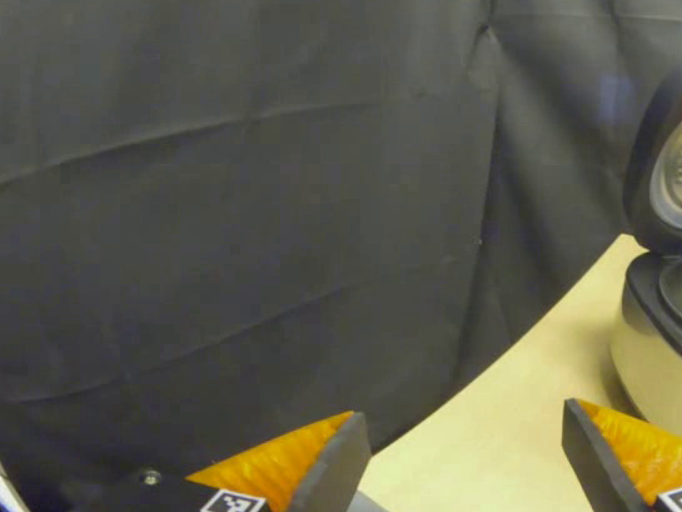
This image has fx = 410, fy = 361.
Q: For this image, determine the depth of the spot at <239, 204>. Round it. Use a full sentence.
A: Looking through the camera, the spot at <239, 204> is about 70 centimetres away.
Q: How far does the spot at <319, 371> lie from the point of view of this shot? Round it. Use a full sentence.
A: In camera coordinates, the spot at <319, 371> has a depth of 90 centimetres.
Q: Which is the closer of the two, the spot at <367, 66> or the spot at <325, 291>? Use a full sentence.
A: Depth-wise, of the spot at <367, 66> and the spot at <325, 291>, the nearer is the spot at <367, 66>.
